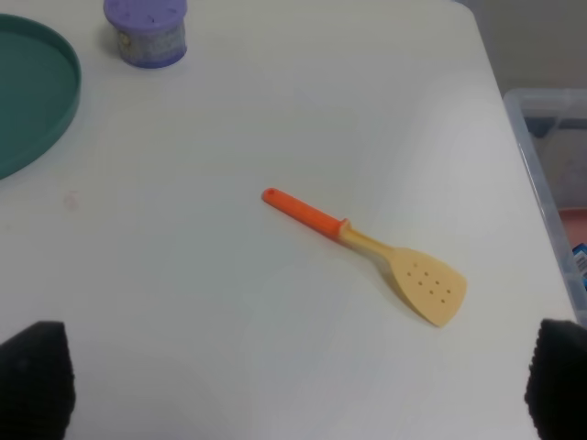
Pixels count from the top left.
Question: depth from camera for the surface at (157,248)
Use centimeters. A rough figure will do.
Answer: 42 centimeters or so.

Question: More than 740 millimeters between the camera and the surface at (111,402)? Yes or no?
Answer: No.

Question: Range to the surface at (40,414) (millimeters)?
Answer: The surface at (40,414) sits about 103 millimeters away.

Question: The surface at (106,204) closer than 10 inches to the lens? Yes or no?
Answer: No.

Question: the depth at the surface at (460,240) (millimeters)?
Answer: 437 millimeters from the camera.

